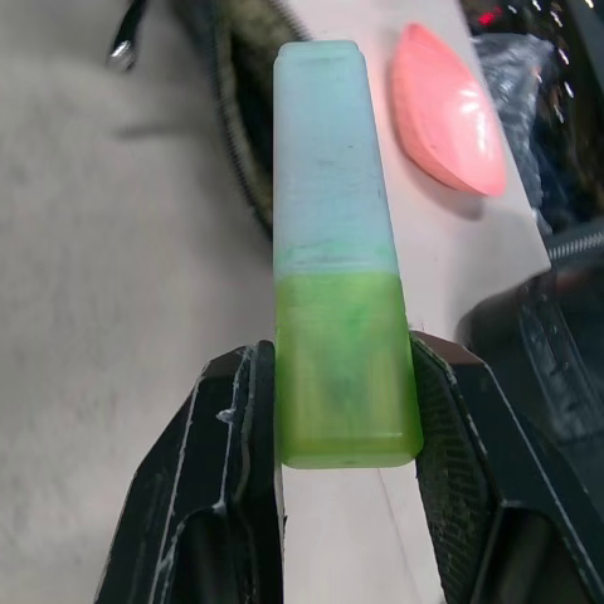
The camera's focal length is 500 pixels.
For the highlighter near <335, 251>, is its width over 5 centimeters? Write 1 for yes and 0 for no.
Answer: 0
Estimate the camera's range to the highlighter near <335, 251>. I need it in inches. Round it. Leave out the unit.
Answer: 4
